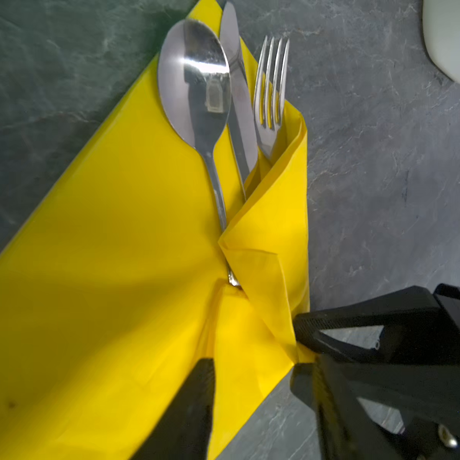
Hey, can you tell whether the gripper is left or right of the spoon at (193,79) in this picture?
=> Right.
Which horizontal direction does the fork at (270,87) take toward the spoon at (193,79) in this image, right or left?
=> Left.
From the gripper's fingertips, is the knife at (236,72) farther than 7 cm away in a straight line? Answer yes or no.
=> Yes.
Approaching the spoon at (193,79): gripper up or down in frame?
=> Up.
